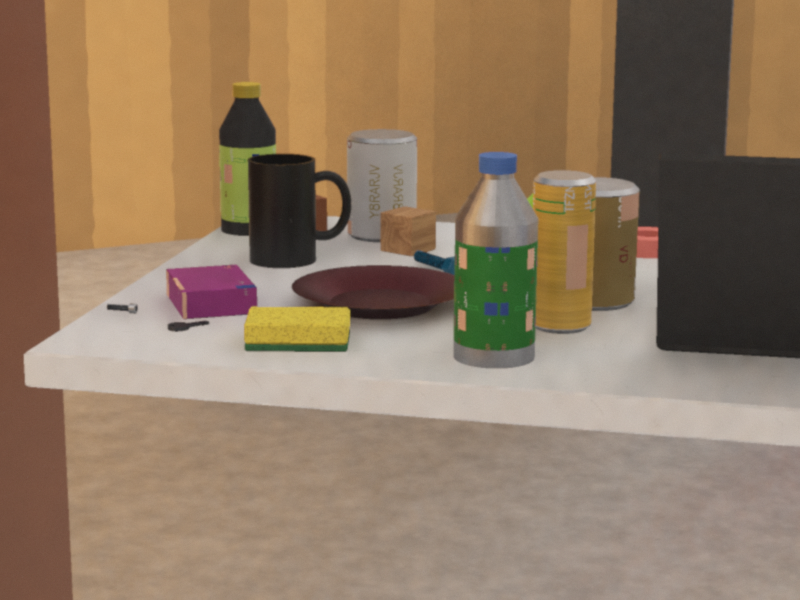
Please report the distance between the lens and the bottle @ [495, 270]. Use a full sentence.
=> From where the picture was taken, the bottle @ [495, 270] is about 1.35 m away.
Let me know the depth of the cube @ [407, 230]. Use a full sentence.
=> The depth at the cube @ [407, 230] is 1.74 m.
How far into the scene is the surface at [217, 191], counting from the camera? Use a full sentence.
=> The range from the camera to the surface at [217, 191] is 5.34 m.
